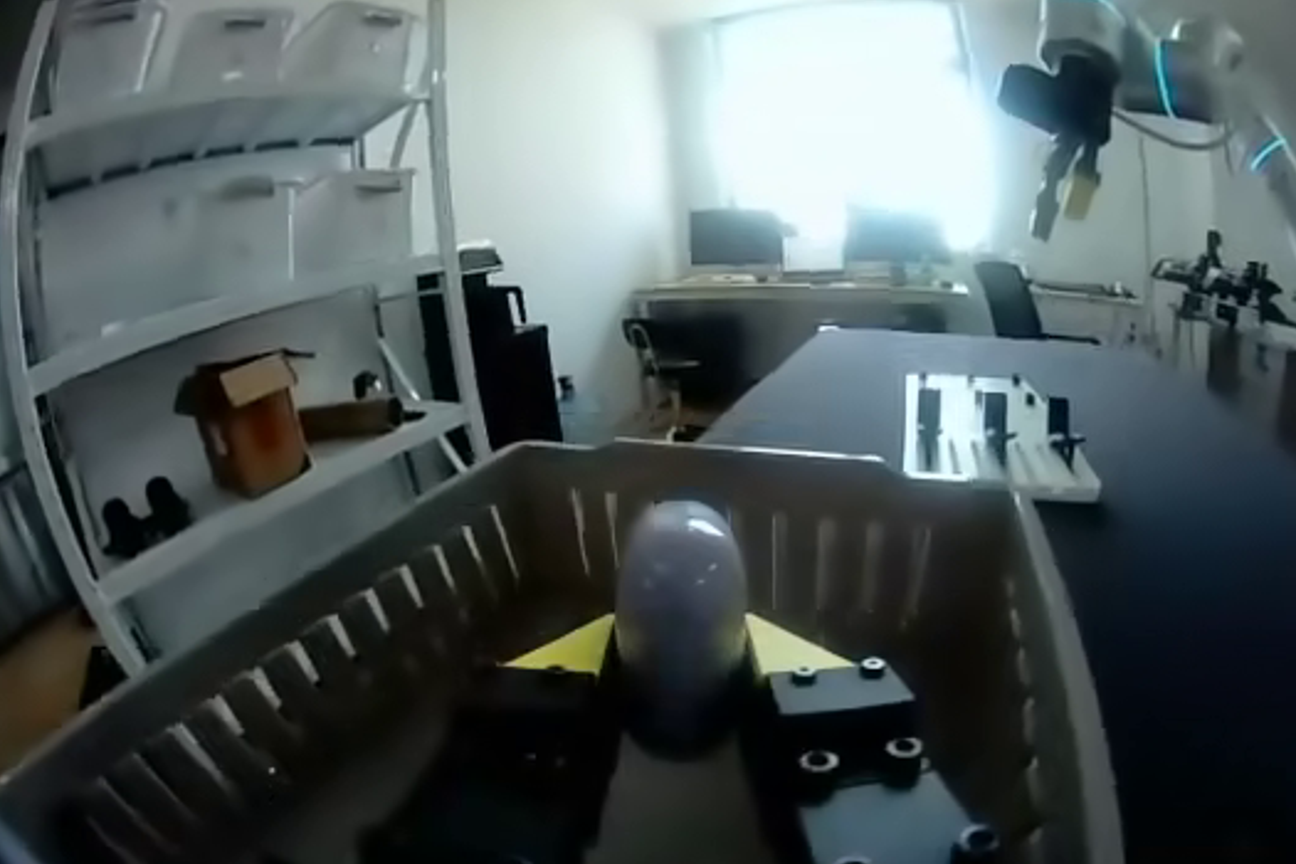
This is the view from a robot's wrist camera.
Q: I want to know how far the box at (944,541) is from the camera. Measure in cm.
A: approximately 18.5 centimetres
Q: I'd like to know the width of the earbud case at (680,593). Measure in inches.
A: approximately 1.0 inches
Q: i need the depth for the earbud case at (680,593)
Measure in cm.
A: approximately 9.1 centimetres
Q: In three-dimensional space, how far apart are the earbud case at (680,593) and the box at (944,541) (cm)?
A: approximately 14.3 centimetres
